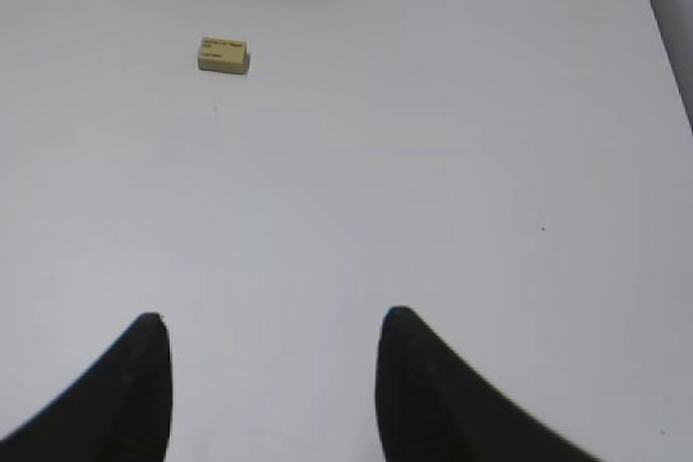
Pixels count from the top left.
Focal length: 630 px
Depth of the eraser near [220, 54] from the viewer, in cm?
43.4 centimetres
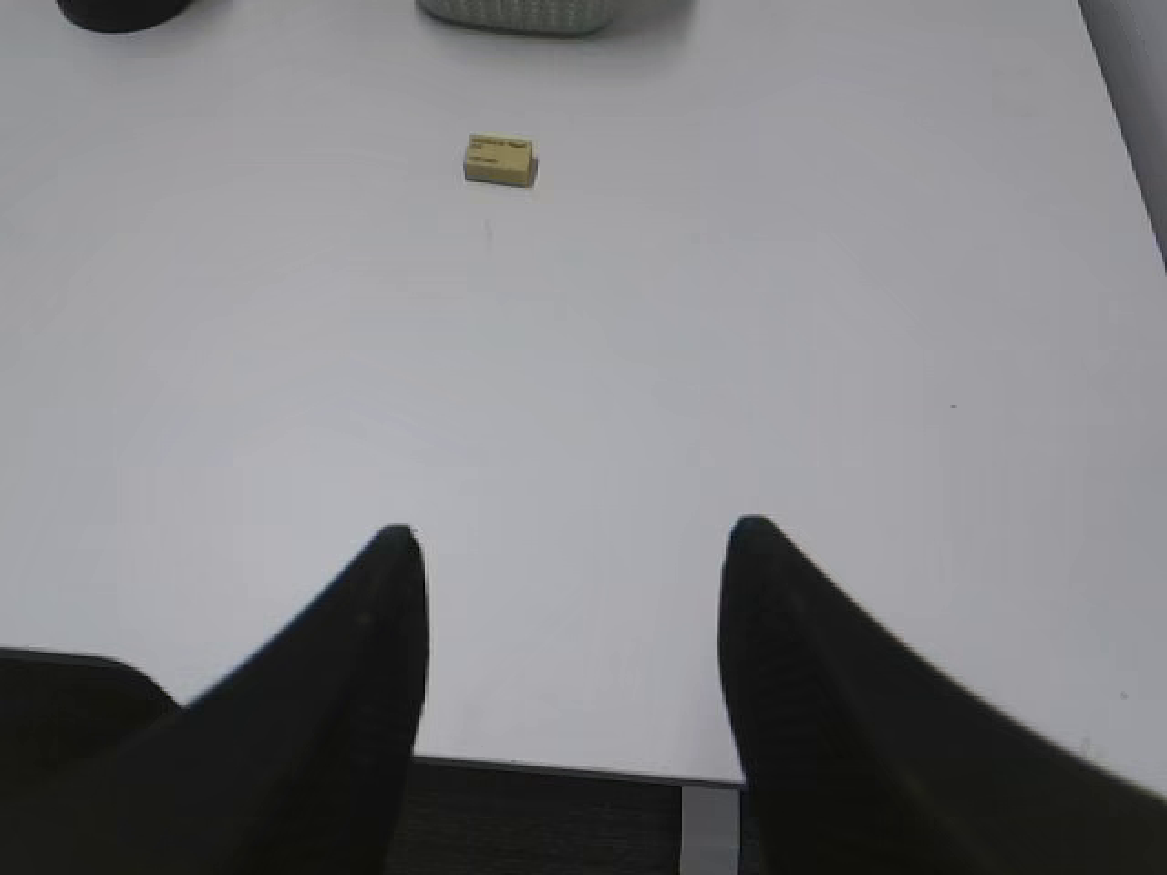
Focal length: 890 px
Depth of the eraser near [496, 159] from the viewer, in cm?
43.5 centimetres
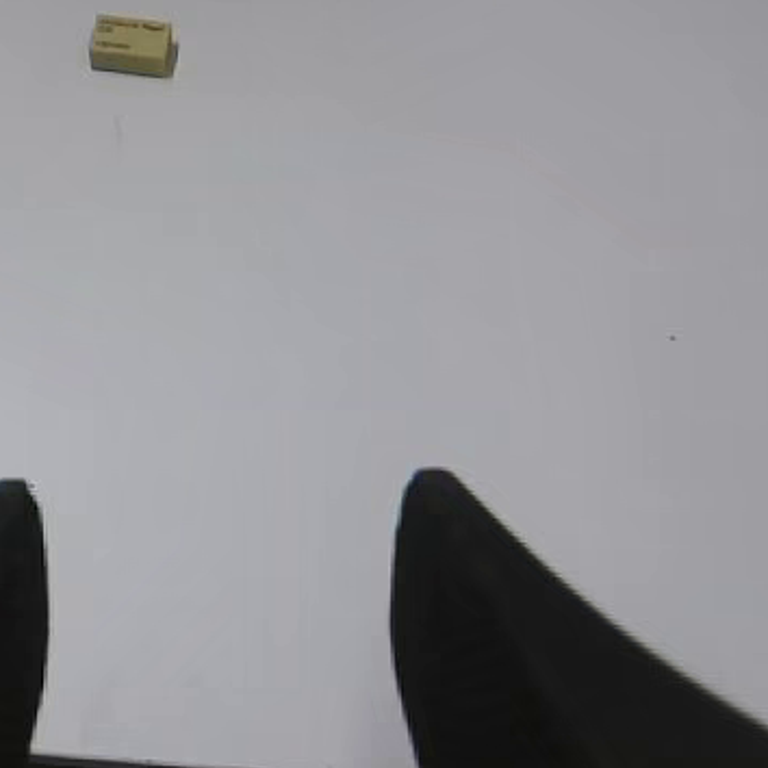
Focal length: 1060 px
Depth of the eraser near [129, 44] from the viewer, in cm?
43.5 centimetres
